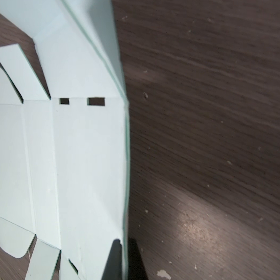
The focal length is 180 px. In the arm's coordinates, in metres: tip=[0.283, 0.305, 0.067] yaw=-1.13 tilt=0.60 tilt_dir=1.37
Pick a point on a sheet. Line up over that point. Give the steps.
Sheet: pixel (74, 164)
Where the gripper would land: (153, 207)
Gap right in the image ~ -0.064 m
Gap up in the image ~ 0.029 m
Image right, in the arm's axes = (cos(yaw), sin(yaw)) = (cos(-1.13), sin(-1.13)) = (0.427, -0.904)
Image up, in the arm's axes = (-sin(yaw), cos(yaw)) = (0.904, 0.427)
Move = gap right * image right + gap up * image up = -0.064 * (0.427, -0.904) + 0.029 * (0.904, 0.427) = (-0.001, 0.070) m
Goal = tip + move = (0.283, 0.305) + (-0.001, 0.070) = (0.282, 0.375) m
Length of the move = sqrt((-0.001)**2 + 0.070**2) = 0.070 m
Lined up to begin with (within 0.02 m)? 0.070 >= 0.02, so no
